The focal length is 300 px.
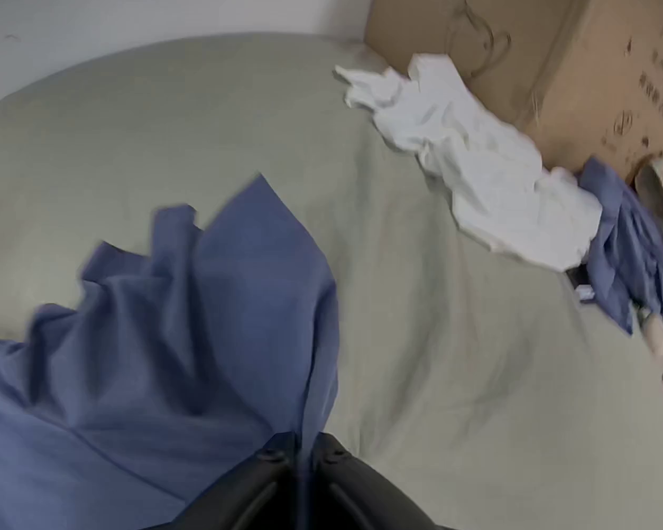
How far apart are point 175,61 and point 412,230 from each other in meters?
0.49

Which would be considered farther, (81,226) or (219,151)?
(219,151)

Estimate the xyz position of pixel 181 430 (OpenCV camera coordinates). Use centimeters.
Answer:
(-6.3, 6.8, 10.2)

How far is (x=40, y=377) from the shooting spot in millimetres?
94

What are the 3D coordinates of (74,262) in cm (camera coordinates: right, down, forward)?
(-16.1, -0.8, 14.5)

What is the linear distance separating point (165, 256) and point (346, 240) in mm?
108

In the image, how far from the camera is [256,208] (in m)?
0.19

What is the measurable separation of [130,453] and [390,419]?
0.397ft

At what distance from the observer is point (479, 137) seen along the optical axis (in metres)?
0.25

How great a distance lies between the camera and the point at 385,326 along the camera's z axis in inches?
6.19

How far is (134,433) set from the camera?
0.315 ft

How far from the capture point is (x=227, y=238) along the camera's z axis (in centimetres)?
16.6

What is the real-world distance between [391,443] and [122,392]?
12.6 cm

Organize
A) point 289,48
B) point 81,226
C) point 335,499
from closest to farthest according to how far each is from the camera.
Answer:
point 335,499 → point 81,226 → point 289,48

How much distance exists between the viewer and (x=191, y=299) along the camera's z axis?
139 mm

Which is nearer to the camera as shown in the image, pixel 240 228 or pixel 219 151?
pixel 240 228

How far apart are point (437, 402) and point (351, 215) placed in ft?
0.42

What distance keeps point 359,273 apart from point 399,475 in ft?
0.36

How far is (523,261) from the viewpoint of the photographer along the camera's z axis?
0.22 metres

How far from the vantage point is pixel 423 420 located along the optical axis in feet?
0.43

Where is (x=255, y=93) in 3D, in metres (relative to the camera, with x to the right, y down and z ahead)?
(-0.082, -0.204, 0.313)

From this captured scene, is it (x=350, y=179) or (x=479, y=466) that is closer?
(x=479, y=466)

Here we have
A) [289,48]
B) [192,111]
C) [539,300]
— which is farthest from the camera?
[289,48]
